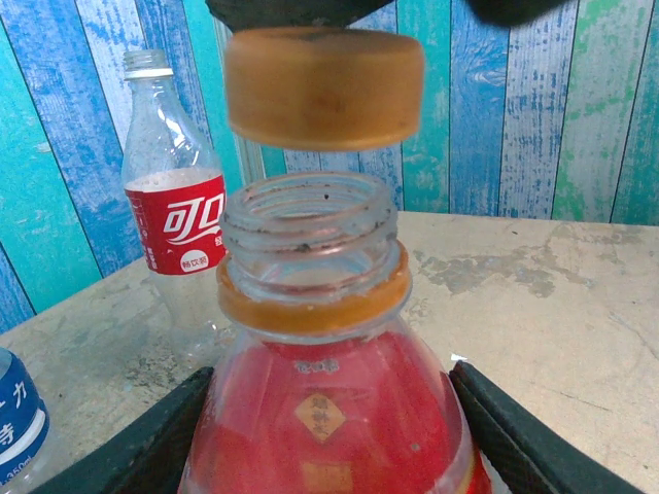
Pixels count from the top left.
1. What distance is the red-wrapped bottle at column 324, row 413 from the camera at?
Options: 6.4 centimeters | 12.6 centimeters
6.4 centimeters
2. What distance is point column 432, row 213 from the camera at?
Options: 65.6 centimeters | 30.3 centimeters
65.6 centimeters
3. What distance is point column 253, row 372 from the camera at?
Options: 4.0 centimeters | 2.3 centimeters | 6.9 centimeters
6.9 centimeters
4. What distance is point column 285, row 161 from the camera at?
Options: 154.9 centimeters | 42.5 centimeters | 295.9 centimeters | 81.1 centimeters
81.1 centimeters
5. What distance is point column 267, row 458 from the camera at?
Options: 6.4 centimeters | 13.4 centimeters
6.4 centimeters
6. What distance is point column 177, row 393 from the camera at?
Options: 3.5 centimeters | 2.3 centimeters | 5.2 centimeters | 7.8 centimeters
7.8 centimeters
